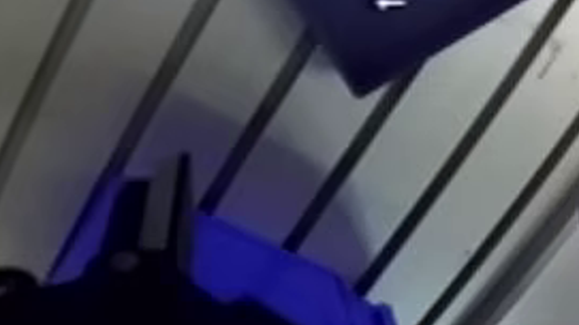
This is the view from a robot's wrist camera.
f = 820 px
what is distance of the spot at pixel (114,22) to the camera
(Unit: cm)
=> 35.7
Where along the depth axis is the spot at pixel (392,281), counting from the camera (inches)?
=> 17.6
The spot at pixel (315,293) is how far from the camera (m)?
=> 0.404
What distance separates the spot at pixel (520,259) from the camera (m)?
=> 0.451
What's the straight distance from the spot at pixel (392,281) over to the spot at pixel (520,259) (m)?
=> 0.075
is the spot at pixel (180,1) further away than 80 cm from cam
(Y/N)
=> N
